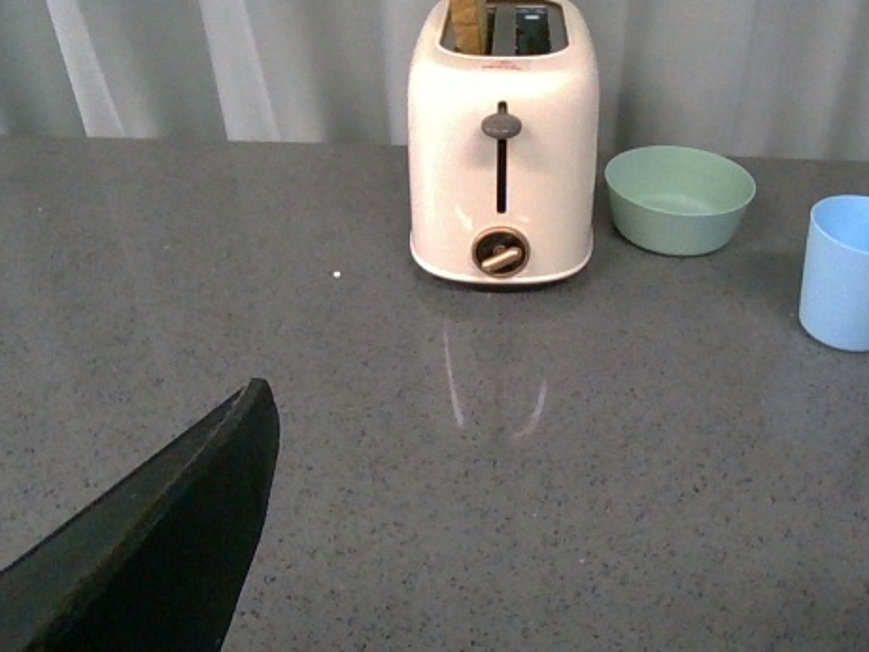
How wide is the green bowl @ (x=682, y=199), for grasping purposes? [centimetres] Round it. 11
In this image, which is closer: the white toaster @ (x=501, y=123) or the green bowl @ (x=682, y=199)? white toaster
